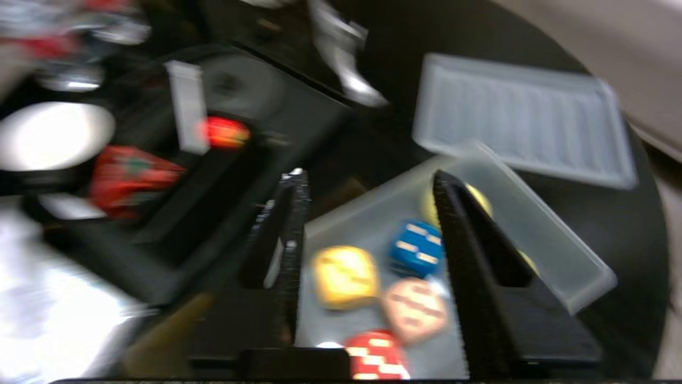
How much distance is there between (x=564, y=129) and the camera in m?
0.459

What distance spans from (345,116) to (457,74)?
7.28 inches

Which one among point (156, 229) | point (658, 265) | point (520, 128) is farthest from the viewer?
point (520, 128)

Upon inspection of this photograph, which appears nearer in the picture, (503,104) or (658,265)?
(658,265)

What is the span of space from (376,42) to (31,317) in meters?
0.543

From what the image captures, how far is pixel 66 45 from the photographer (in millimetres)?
521

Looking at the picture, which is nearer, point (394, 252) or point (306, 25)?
point (394, 252)

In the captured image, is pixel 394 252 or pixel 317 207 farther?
pixel 317 207

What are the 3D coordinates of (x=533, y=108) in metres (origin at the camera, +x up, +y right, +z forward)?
(0.125, 0.276, 0.478)

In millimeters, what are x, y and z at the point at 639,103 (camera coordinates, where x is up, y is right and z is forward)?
(218, 697, 782)

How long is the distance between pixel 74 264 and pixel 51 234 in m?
0.040

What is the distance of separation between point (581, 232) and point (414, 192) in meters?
0.209

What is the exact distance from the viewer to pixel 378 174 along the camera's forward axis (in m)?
0.425

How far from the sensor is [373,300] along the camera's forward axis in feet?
1.093

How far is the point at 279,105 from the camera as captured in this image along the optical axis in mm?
481

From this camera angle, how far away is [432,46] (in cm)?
54.8

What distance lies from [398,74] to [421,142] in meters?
0.130

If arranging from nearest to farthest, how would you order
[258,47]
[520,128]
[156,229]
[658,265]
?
[156,229] < [658,265] < [520,128] < [258,47]

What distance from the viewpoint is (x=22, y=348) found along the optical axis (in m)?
0.304

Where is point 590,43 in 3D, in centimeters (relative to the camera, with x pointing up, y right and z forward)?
(35.1, 57.9, 77.3)

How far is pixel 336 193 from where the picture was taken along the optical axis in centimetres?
41.3

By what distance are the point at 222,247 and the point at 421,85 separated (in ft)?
1.158

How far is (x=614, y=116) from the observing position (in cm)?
46.6
